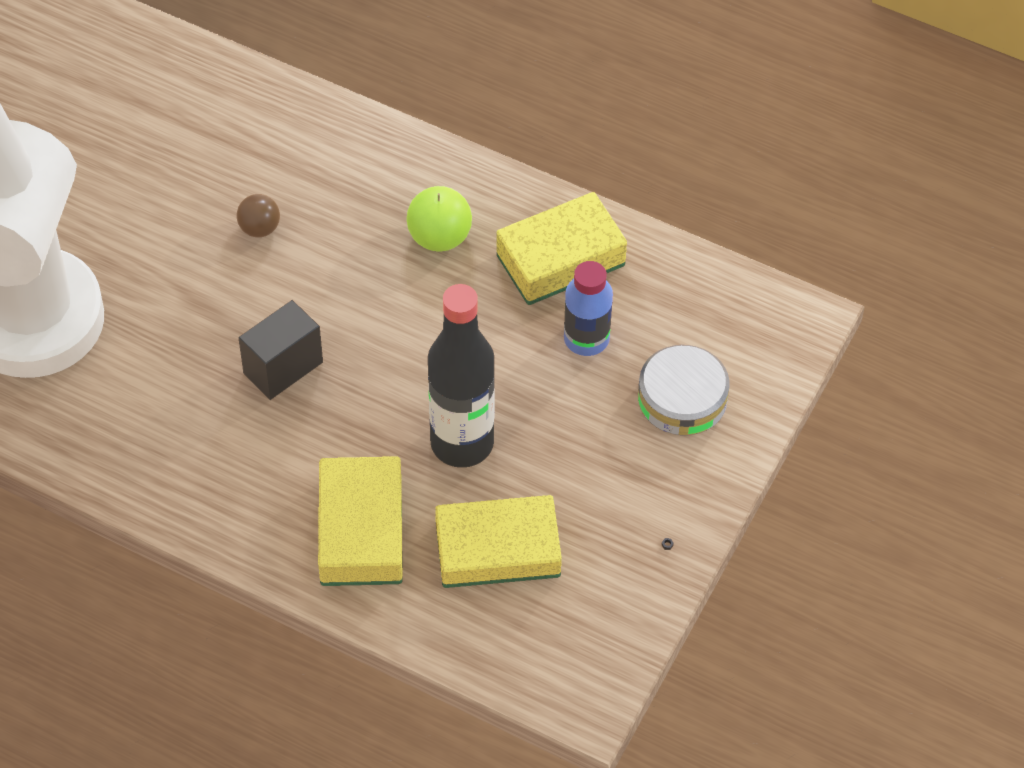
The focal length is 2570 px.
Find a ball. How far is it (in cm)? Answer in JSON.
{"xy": [258, 215], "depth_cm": 251.2}
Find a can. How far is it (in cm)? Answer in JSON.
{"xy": [683, 389], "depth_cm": 240.9}
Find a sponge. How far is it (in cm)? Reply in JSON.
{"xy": [360, 521], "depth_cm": 232.4}
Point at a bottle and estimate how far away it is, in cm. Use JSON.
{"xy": [461, 384], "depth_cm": 228.4}
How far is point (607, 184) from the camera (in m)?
3.559
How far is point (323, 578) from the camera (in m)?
2.317
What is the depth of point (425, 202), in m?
2.499
